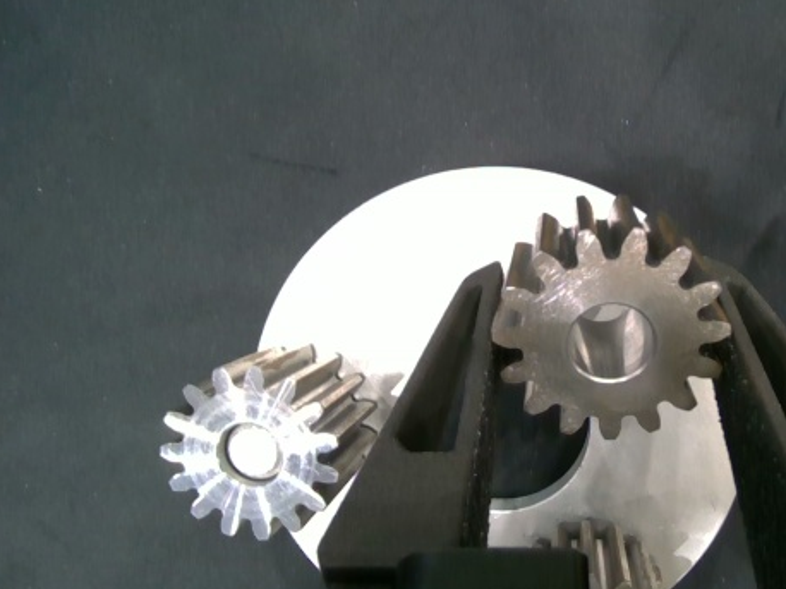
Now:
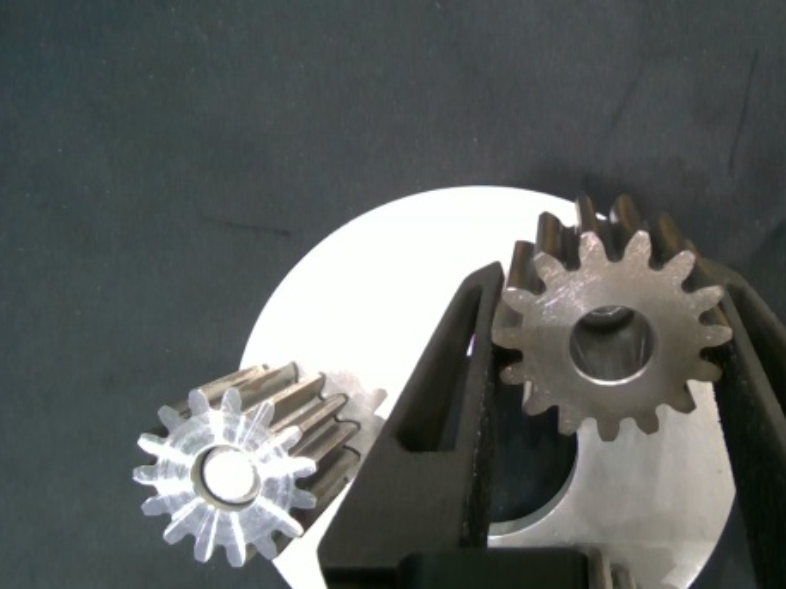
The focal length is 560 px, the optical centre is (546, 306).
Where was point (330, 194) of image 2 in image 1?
[379, 134]
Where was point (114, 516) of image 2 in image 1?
[152, 455]
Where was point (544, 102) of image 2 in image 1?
[596, 48]
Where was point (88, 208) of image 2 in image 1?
[136, 141]
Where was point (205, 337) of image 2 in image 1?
[248, 274]
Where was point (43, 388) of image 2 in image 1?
[87, 320]
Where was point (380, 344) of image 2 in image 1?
[426, 282]
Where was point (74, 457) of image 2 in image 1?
[115, 390]
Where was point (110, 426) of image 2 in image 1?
[152, 359]
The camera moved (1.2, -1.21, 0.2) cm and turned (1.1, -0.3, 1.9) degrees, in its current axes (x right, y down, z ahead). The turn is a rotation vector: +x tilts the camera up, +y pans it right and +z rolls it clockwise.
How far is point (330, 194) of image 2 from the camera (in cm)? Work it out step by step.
Same point in image 1: (379, 134)
Lens distortion: small
With the camera's turn undone = (379, 134) rotated by (-1.1, 0.3, -1.9) degrees = (378, 151)
Parallax in x = 378 - 330 = 48 px
Pixels from centre = 378 - 546 = -168 px
Depth = (focal length * move right - pixels from centre * move ahead) / parallax = (560 * 1.2 - (-168) * 0.2) / 48 = (672 - (-33.6)) / 48 = 705.6 / 48 = 14.7 cm
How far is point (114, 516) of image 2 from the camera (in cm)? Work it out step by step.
Same point in image 1: (152, 455)
Lens distortion: small
With the camera's turn undone = (152, 455) rotated by (-1.1, 0.3, -1.9) degrees = (160, 479)
Parallax in x = 160 - 114 = 46 px
Pixels from centre = 160 - 546 = -386 px
Depth = (focal length * move right - pixels from centre * move ahead) / parallax = (560 * 1.2 - (-386) * 0.2) / 46 = (672 - (-77.2)) / 46 = 749.2 / 46 = 16.3 cm
